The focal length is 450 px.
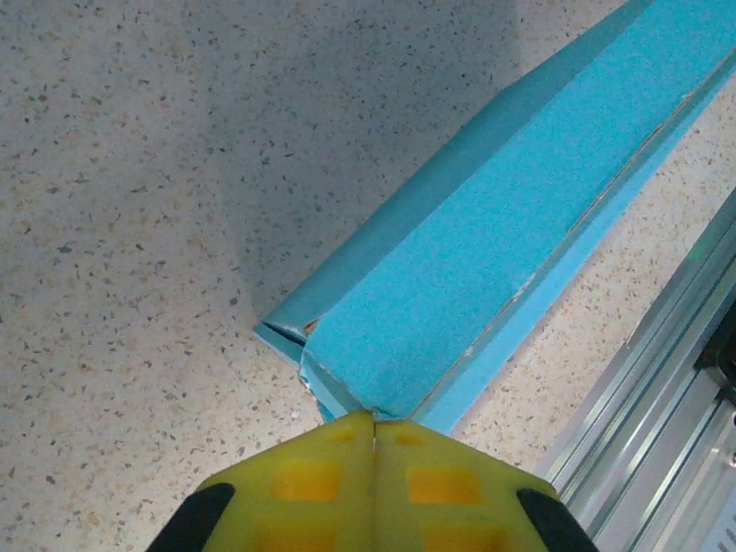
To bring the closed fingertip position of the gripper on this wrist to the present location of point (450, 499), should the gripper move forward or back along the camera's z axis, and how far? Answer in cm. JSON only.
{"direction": "back", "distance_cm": 2.3}

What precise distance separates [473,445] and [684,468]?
0.537 feet

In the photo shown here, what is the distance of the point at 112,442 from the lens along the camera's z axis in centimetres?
19.4

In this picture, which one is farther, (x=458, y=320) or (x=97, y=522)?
(x=97, y=522)

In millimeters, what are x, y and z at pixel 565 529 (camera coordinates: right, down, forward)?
(24, 31, 54)

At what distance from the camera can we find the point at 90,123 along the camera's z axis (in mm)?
199

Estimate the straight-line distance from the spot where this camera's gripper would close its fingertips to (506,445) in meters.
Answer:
0.19

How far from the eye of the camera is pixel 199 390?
0.21m

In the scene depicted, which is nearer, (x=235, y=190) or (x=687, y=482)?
(x=235, y=190)

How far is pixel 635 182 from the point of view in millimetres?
123

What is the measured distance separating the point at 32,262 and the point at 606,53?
226 millimetres

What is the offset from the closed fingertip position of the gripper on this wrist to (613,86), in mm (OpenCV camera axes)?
(63, -84, 23)

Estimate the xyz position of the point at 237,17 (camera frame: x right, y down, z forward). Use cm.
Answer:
(-6.5, -12.9, 22.3)

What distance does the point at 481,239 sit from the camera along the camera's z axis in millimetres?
98

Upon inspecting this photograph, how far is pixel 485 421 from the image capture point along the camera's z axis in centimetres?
25.1

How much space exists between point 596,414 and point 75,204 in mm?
307

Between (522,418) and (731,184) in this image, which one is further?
(731,184)

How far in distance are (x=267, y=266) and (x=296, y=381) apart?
58 millimetres

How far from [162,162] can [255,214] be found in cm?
4.8

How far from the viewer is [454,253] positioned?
0.317 feet

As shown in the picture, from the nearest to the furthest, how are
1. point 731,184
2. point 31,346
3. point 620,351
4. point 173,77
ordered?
point 31,346
point 173,77
point 620,351
point 731,184

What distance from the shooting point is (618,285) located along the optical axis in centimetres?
28.7

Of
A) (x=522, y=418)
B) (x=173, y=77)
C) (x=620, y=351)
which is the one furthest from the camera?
(x=620, y=351)

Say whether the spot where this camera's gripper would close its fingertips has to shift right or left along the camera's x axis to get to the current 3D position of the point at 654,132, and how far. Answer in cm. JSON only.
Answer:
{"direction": "right", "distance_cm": 7.3}

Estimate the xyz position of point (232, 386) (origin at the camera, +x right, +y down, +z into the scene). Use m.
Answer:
(-0.064, 0.053, 0.211)

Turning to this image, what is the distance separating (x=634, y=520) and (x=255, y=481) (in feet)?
1.01

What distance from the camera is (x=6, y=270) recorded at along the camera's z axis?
7.31 inches
